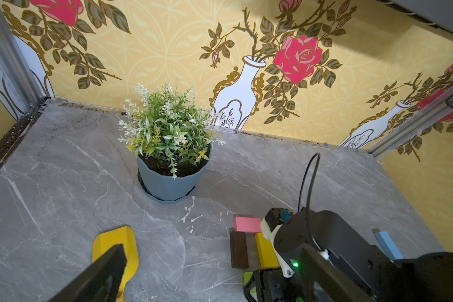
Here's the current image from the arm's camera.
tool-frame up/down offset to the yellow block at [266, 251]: down: 23.6 cm
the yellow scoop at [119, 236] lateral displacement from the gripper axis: left: 15.3 cm
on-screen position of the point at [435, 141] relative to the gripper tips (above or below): above
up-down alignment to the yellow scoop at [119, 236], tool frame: down: 17.0 cm
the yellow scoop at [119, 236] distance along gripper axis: 15.2 cm
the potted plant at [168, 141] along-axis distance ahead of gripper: 17.8 cm
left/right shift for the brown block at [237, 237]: right: 6.0 cm
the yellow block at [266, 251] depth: 35.5 cm
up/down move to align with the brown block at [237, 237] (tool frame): down: 21.5 cm
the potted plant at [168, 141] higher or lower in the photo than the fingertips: higher
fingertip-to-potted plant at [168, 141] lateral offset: left: 5.8 cm
